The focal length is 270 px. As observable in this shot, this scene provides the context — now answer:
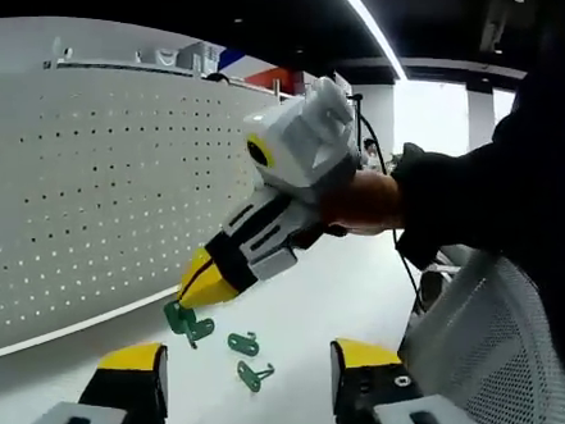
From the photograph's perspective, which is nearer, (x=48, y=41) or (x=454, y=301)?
(x=454, y=301)

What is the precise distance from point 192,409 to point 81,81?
16.38 inches

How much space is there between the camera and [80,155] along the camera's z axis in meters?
0.273

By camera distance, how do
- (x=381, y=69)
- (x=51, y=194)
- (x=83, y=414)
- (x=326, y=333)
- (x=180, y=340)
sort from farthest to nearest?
(x=381, y=69)
(x=326, y=333)
(x=180, y=340)
(x=51, y=194)
(x=83, y=414)

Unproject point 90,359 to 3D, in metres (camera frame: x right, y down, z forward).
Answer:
(-0.240, 0.192, 0.246)

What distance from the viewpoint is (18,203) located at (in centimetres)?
21.0

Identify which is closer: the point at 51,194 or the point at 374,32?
the point at 51,194

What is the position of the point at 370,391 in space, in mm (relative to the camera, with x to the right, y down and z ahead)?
(30, 55, 68)

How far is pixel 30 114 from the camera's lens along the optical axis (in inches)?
7.95

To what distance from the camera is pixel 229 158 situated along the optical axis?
50.4cm

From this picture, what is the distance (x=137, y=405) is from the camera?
5.6 cm

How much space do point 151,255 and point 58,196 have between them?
0.181 metres

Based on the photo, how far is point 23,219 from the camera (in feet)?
0.715

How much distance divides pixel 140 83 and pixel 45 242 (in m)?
0.260

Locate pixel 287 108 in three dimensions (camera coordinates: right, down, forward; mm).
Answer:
(5, -71, 178)

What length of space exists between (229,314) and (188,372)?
0.136m

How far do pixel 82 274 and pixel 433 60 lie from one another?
5.872 m

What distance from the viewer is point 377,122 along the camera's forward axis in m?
5.429

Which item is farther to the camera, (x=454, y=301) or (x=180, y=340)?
(x=180, y=340)

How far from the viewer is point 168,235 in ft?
1.365

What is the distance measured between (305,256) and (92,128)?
0.508 m

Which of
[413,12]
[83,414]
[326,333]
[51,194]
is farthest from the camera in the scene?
[413,12]

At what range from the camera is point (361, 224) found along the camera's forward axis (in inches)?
8.96
